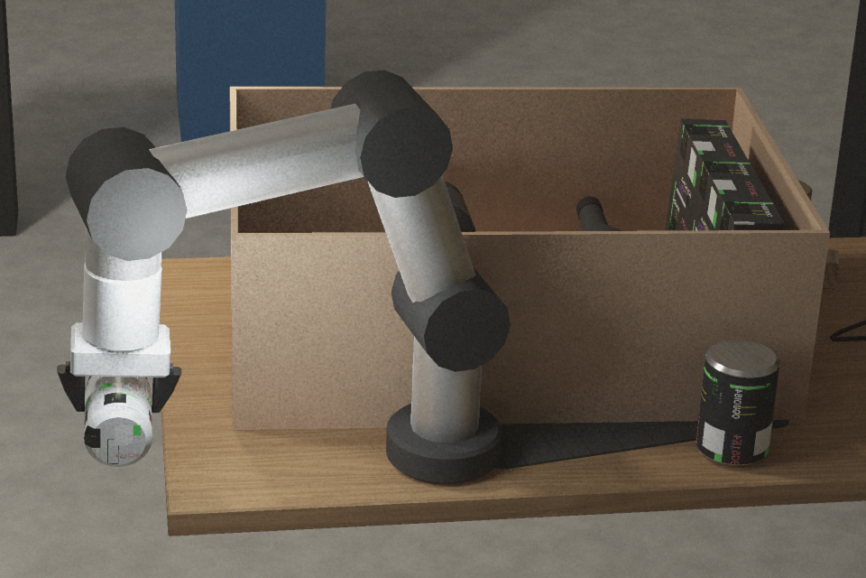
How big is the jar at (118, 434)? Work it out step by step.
Real size ≈ 8.5 cm
Edge pixels: (118, 377), (118, 466)
Size in pixels = 466 - 377 = 89 px
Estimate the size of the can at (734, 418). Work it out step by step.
Real size ≈ 12.6 cm
Edge pixels: (729, 465), (745, 341)
Size in pixels = √((745 - 729)² + (465 - 341)²) = 125 px
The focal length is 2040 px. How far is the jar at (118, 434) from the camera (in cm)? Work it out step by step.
Distance = focal length × real size / size in pixels = 2040 × 8.5 / 89 = 194.8 cm
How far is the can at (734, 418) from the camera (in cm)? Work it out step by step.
Distance = focal length × real size / size in pixels = 2040 × 12.6 / 125 = 205.6 cm
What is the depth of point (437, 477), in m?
2.00
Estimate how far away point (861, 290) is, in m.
2.43
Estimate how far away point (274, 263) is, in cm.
200.9
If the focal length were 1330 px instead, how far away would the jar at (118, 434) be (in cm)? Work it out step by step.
Distance = focal length × real size / size in pixels = 1330 × 8.5 / 89 = 127.0 cm
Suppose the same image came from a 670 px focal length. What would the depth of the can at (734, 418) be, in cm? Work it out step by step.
Distance = focal length × real size / size in pixels = 670 × 12.6 / 125 = 67.5 cm
